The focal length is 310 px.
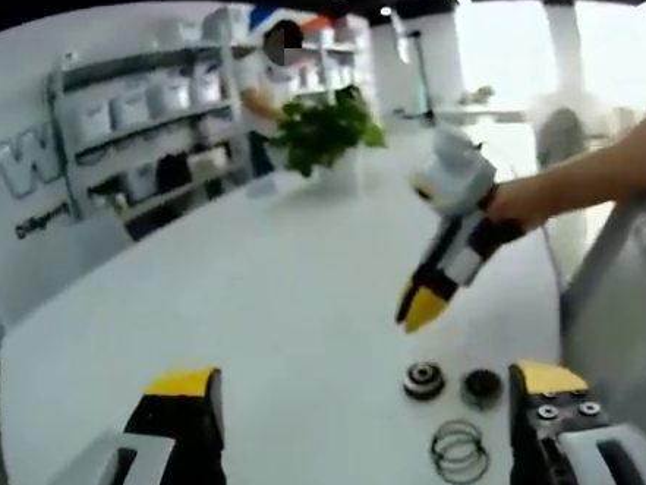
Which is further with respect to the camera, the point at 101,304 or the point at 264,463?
the point at 101,304

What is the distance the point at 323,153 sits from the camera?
0.876 meters

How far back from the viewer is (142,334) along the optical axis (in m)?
0.473

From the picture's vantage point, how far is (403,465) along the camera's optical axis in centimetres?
21.2

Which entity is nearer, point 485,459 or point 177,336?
point 485,459

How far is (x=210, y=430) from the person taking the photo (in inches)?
3.01

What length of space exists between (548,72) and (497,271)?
5.045 metres

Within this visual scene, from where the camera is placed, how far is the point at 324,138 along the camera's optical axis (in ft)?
2.805

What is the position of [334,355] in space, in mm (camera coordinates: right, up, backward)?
(12, -136, -359)

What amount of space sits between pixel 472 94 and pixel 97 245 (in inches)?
173.25

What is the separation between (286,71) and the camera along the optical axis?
1.504m

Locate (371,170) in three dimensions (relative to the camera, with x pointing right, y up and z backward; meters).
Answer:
(0.175, 0.262, -1.107)

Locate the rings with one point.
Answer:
[459,453]

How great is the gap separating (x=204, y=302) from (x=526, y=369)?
21.06 inches

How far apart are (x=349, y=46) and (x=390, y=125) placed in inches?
93.17

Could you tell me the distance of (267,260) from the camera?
63.3 centimetres

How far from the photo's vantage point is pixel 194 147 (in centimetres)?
271.5

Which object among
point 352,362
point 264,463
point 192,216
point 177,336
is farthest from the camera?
point 192,216
